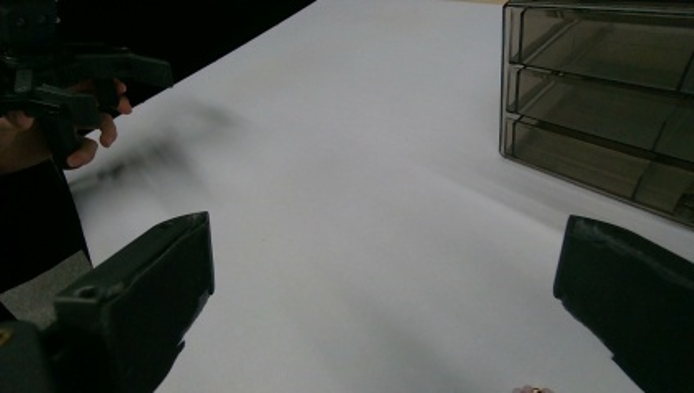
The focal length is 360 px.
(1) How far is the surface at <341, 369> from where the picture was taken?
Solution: Approximately 18.6 cm.
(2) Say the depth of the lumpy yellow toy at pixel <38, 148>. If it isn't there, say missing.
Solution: missing
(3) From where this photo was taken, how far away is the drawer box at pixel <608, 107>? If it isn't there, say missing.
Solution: 17.4 cm.
